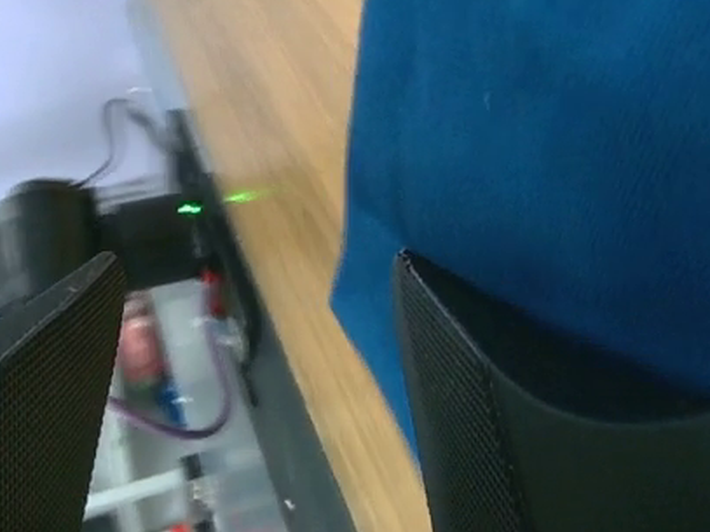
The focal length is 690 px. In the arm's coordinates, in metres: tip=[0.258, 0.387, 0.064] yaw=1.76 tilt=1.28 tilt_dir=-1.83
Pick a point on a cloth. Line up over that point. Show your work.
Cloth: at (593, 115)
Going straight down, the gripper lands at: (387, 241)
Offset right in the picture: about 0.050 m
Offset up in the picture: about 0.047 m
Picture right, in the arm's axes = (cos(yaw), sin(yaw)) = (cos(1.76), sin(1.76)) = (-0.188, 0.982)
Picture up, in the arm's axes = (-sin(yaw), cos(yaw)) = (-0.982, -0.188)
Move = offset right * picture right + offset up * picture up = 0.050 * (-0.188, 0.982) + 0.047 * (-0.982, -0.188) = (-0.056, 0.040) m
Goal = tip + move = (0.258, 0.387) + (-0.056, 0.040) = (0.202, 0.427) m
Length of the move = sqrt((-0.056)^2 + 0.040^2) = 0.069 m
Lined up before moving (within 0.02 m)? 0.069 >= 0.02, so no
